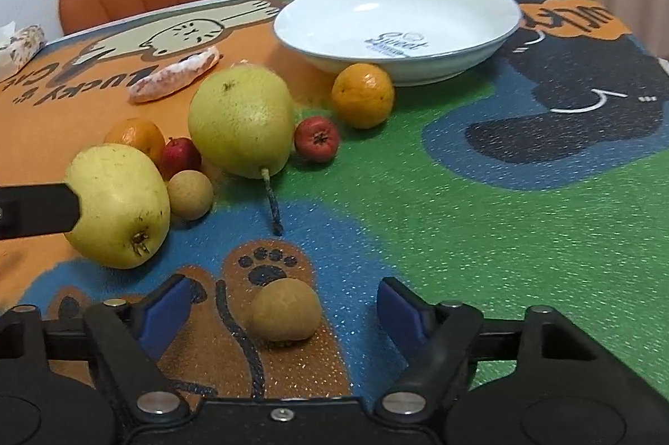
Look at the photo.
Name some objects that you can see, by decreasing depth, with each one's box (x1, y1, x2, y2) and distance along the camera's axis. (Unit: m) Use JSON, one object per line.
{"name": "orange tangerine", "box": [104, 117, 165, 166], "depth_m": 0.252}
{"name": "orange tangerine", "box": [331, 63, 395, 129], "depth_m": 0.235}
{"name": "brown longan fruit", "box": [167, 170, 214, 221], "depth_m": 0.218}
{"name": "yellow-green pear", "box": [188, 64, 296, 234], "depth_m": 0.210}
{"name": "yellow-green pear", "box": [66, 144, 170, 269], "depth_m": 0.182}
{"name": "brown longan fruit", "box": [249, 278, 322, 343], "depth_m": 0.153}

